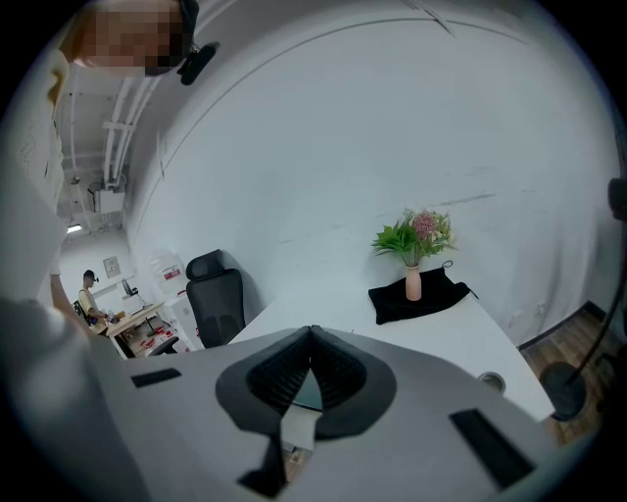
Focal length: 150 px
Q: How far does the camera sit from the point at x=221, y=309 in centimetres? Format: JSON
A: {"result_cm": 84.0}
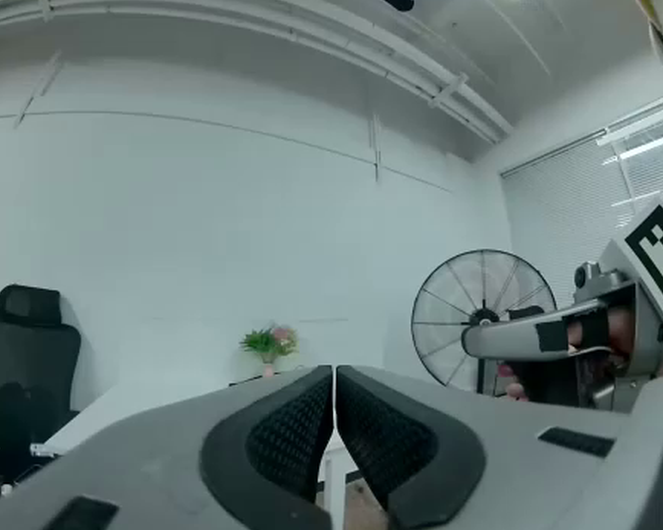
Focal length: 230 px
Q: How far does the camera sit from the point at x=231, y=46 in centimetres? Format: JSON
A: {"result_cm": 123.1}
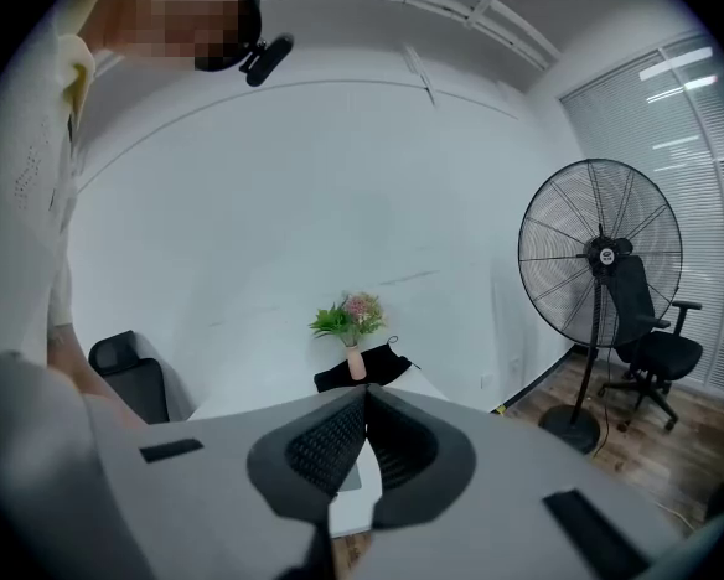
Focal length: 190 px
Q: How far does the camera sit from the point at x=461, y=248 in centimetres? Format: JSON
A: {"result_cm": 82.2}
